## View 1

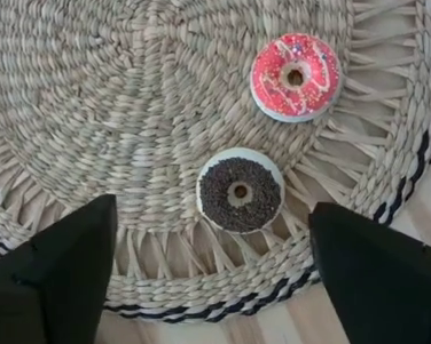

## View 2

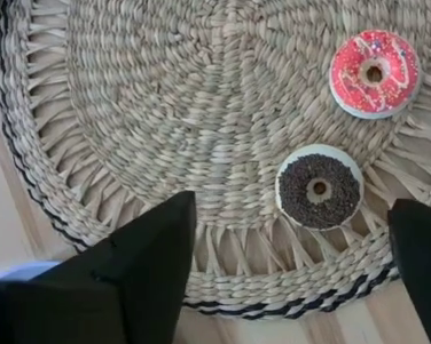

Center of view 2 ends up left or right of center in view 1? left
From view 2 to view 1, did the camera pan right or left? right
